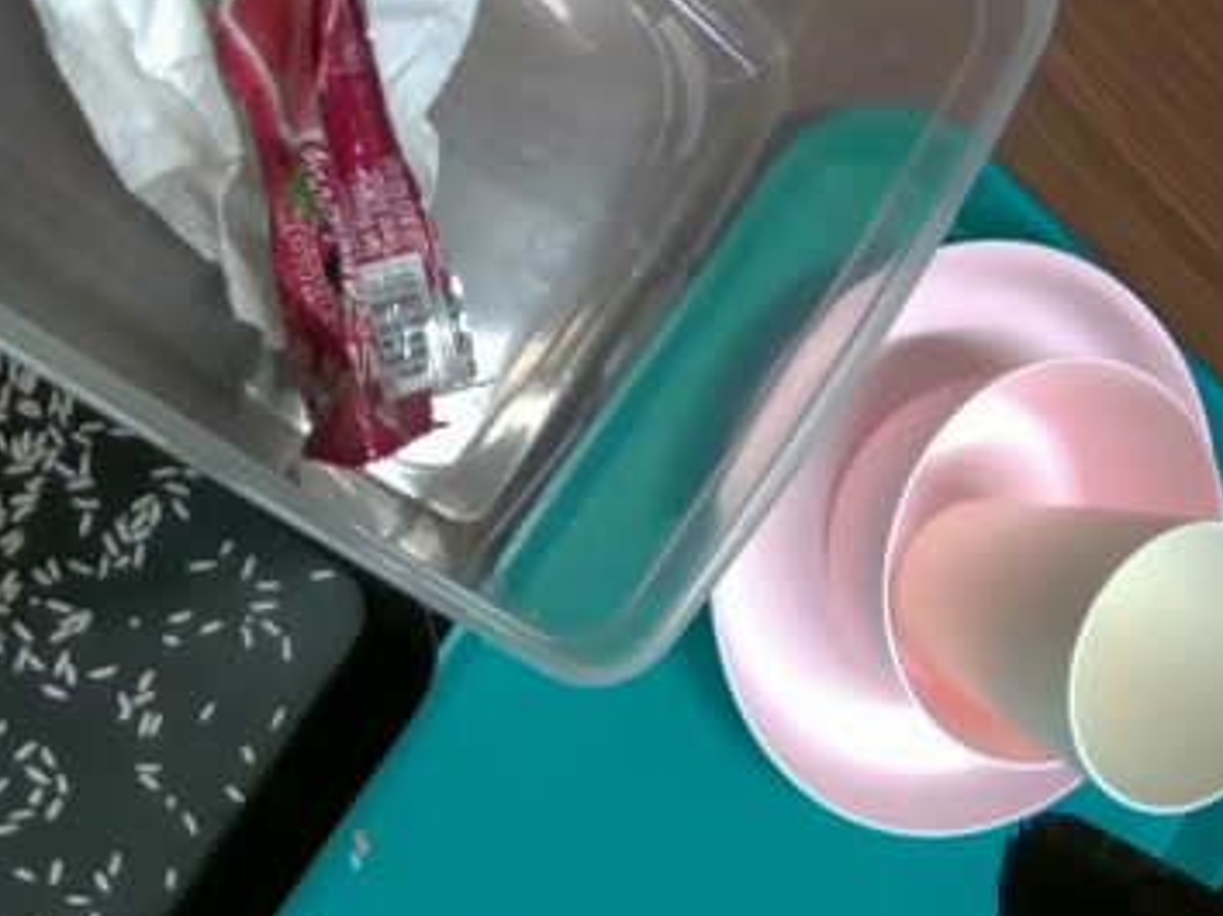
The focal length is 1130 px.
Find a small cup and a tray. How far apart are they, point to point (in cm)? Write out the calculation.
Small cup: at (1107, 617), depth ≈ 28.5 cm
Tray: at (609, 910), depth ≈ 34.8 cm
Gap across the image ≈ 15.6 cm
Depth gap = 34.8 − 28.5 = 6.3 cm
Total distance = √(gap across the image² + depth gap²) = √(15.6² + 6.3²) = 16.8 cm
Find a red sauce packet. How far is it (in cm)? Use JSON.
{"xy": [333, 288], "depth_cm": 24.6}
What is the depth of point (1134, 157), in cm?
37.4
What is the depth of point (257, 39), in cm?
24.5
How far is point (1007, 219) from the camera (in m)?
0.35
